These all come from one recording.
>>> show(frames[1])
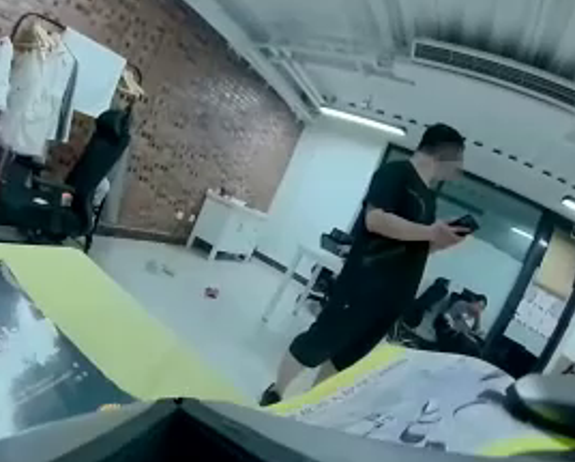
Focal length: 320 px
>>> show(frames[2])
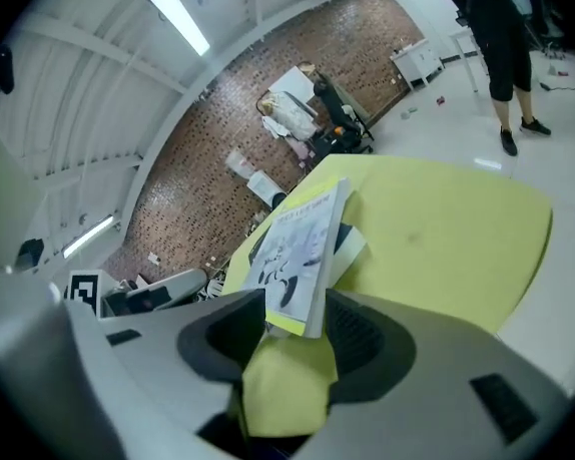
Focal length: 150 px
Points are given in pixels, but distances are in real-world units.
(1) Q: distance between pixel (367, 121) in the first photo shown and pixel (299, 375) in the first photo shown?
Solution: Close to 12.8 ft.
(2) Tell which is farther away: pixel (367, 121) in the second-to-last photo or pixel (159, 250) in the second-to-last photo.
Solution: Pixel (367, 121) in the second-to-last photo is farther.
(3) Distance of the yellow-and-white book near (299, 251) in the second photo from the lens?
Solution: Looks like 0.7 ft.
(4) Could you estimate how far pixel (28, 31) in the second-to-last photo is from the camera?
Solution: Pixel (28, 31) in the second-to-last photo sits about 4.4 ft away.
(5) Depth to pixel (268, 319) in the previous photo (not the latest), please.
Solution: Pixel (268, 319) in the previous photo (not the latest) sits about 9.9 ft away.
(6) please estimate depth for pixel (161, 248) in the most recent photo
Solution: Around 9.9 ft.
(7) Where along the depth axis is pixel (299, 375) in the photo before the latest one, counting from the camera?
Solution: Looks like 5.1 ft.
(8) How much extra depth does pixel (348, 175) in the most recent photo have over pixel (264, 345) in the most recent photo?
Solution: Pixel (348, 175) in the most recent photo is farther by 0.4 ft.
